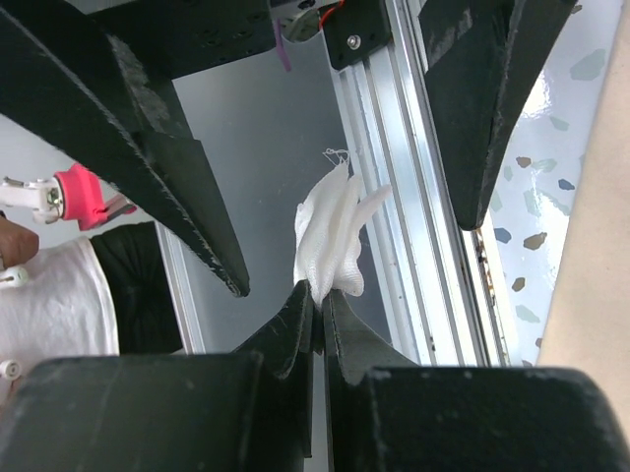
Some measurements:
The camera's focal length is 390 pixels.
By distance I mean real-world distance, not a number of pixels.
1. If I drew a straight line from pixel x=94, y=165 to pixel x=181, y=32, how long would it be?
1.9 inches.
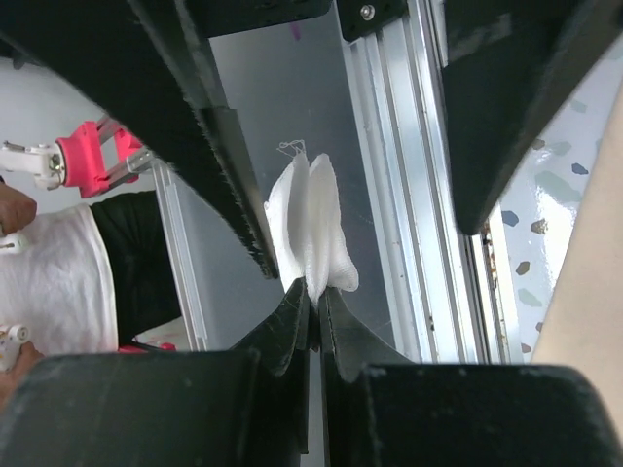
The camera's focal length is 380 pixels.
2. If I drew a straight line from pixel x=414, y=161 to pixel x=128, y=67, how long would it be?
12.9 inches.
